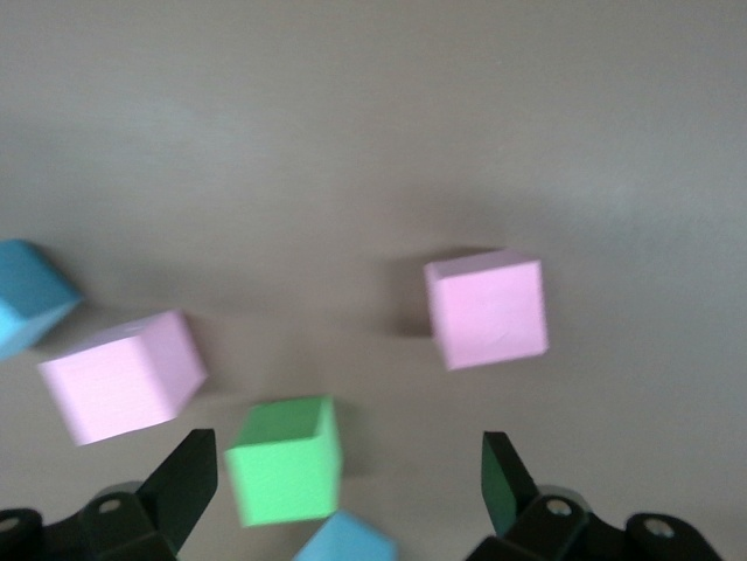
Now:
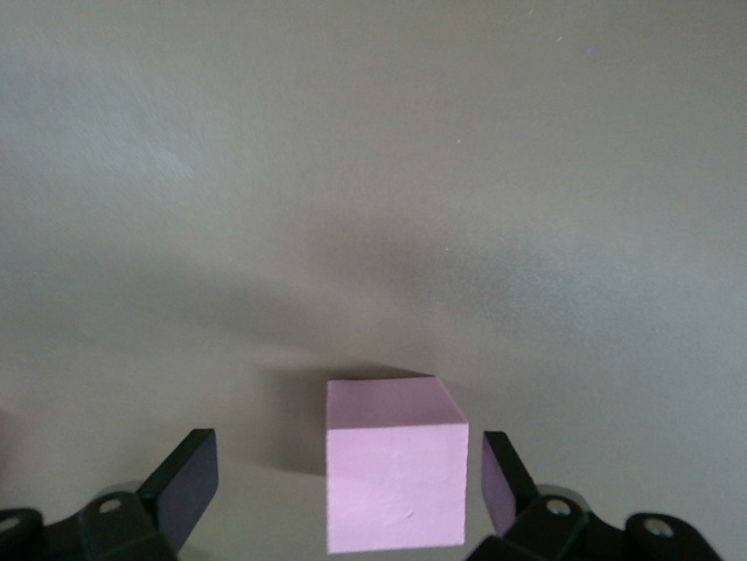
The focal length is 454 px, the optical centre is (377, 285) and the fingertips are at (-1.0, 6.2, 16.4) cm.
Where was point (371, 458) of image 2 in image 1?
[473, 295]
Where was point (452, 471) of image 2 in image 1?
[530, 299]
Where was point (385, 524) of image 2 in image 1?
[489, 342]
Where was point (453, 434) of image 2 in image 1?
[529, 271]
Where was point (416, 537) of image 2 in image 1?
[511, 349]
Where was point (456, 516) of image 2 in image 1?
[539, 331]
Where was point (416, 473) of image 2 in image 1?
[506, 303]
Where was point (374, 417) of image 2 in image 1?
[470, 269]
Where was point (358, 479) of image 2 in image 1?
[466, 312]
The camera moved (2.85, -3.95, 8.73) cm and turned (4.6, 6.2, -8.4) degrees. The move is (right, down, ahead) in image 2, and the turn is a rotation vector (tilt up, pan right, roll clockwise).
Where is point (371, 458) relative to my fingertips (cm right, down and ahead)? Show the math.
Same point in image 1: (473, 295)
Lens distortion: small
Without the rotation = (473, 295) rotated by (-4.6, -6.2, 8.4) degrees = (418, 341)
Parallax in y = 341 - 458 = -117 px
Pixels from centre = 341 - 285 = 56 px
Depth = (focal length · move down - pixels from centre · move ahead) / parallax = (454 · (-3.95) - 56 · 8.73) / (-117) = (-1793.3 - 488.88) / (-117) = -2282.18 / (-117) = 19.5 cm
Right of the camera = (x - centre x) · depth / focal length = (371 - 377) · 19.5 / 454 = -0.3 cm
Down from the camera = (y - centre y) · depth / focal length = (458 - 285) · 19.5 / 454 = 7.4 cm
From the fingertips = (right, down, depth) - fingertips = (-0.3, 7.4, 19.5) - (-1.0, 6.2, 16.4) = (0.7, 1.2, 3.1) cm
Would the fingertips close on that exact spot? no
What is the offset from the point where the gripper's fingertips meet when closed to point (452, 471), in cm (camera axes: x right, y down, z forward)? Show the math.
Same point in image 1: (530, 299)
Lens distortion: small
Without the rotation = (530, 299) rotated by (-4.6, -6.2, 8.4) degrees = (472, 353)
Parallax in y = 353 - 471 = -118 px
Pixels from centre = 353 - 285 = 68 px
Depth = (focal length · move down - pixels from centre · move ahead) / parallax = (454 · (-3.95) - 68 · 8.73) / (-118) = (-1793.3 - 593.64) / (-118) = -2386.94 / (-118) = 20.2 cm
Right of the camera = (x - centre x) · depth / focal length = (452 - 377) · 20.2 / 454 = 3.3 cm
Down from the camera = (y - centre y) · depth / focal length = (471 - 285) · 20.2 / 454 = 8.3 cm
From the fingertips = (right, down, depth) - fingertips = (3.3, 8.3, 20.2) - (-1.0, 6.2, 16.4) = (4.3, 2.1, 3.8) cm
Would the fingertips close on that exact spot? no
